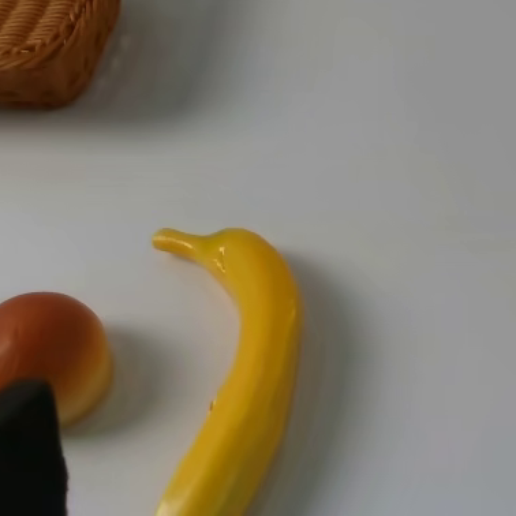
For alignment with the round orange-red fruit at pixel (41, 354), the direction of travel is left.
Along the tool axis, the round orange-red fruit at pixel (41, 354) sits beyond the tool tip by 23 cm.
